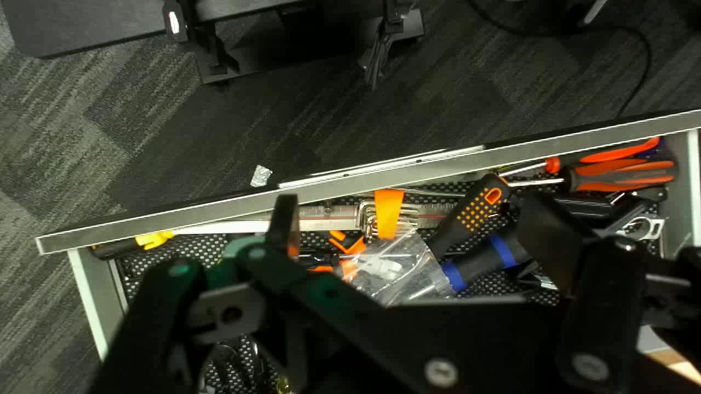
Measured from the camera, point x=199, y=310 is 10 centimeters away.
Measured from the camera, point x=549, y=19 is 110 centimeters away.
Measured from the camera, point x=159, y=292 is 10 centimeters away.
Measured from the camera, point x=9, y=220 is 113 centimeters away.
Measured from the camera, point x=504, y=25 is 109 centimeters away.
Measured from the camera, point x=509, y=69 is 111 centimeters away.
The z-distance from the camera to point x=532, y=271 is 44 centimeters.
